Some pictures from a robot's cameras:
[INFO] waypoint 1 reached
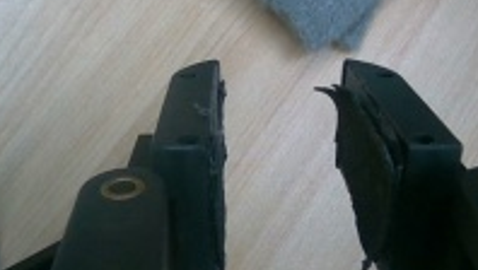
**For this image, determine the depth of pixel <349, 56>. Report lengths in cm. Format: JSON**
{"answer_cm": 18.5}

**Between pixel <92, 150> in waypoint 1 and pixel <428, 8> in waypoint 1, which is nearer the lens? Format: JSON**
{"answer": "pixel <92, 150> in waypoint 1"}

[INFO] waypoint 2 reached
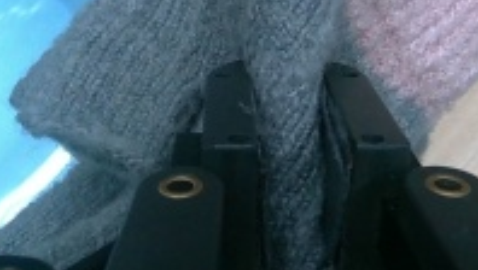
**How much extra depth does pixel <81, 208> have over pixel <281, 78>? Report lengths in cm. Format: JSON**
{"answer_cm": 5.3}

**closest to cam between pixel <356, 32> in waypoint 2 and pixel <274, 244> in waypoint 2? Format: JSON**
{"answer": "pixel <274, 244> in waypoint 2"}

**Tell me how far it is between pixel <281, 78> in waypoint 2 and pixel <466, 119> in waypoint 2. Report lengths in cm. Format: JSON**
{"answer_cm": 20.2}

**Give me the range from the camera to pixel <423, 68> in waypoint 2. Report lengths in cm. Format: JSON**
{"answer_cm": 12.3}

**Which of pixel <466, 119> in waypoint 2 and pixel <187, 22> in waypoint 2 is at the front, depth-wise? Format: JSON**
{"answer": "pixel <187, 22> in waypoint 2"}

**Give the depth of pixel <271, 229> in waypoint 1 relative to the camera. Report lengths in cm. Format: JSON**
{"answer_cm": 17.5}

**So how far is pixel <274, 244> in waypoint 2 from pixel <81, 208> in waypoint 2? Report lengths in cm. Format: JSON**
{"answer_cm": 7.5}

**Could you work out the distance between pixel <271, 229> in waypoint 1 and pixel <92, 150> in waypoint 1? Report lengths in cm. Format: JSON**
{"answer_cm": 6.4}

